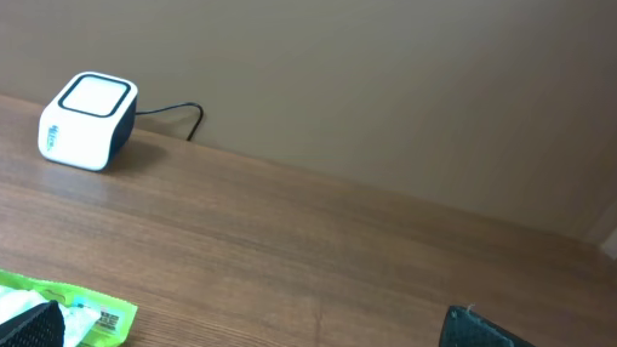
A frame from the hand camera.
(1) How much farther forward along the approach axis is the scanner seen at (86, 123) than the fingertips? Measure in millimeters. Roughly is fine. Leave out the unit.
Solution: 377
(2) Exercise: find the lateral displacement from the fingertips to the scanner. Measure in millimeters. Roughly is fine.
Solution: left by 199
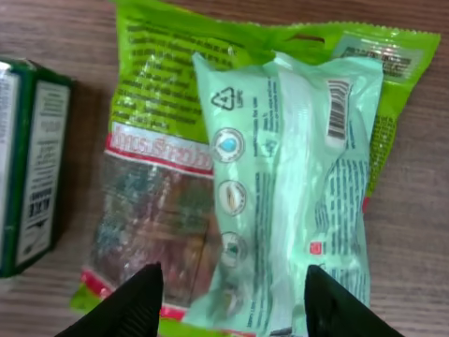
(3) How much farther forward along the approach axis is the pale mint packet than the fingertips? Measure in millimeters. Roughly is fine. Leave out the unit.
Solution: 26
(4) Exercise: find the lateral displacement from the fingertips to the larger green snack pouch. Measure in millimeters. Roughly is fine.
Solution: left by 33
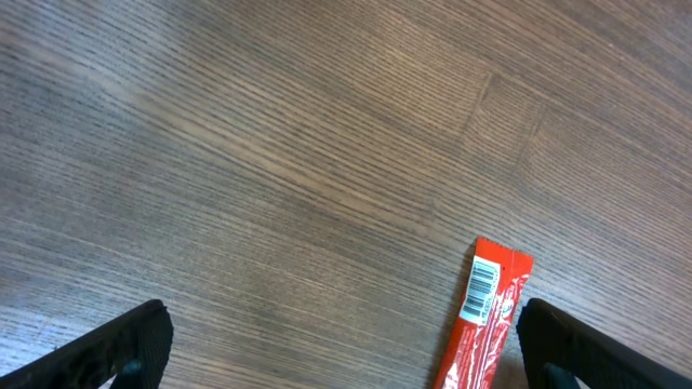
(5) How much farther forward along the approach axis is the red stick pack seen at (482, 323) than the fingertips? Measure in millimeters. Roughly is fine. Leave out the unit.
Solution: 62
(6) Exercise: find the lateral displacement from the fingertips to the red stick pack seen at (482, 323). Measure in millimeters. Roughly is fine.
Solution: right by 70
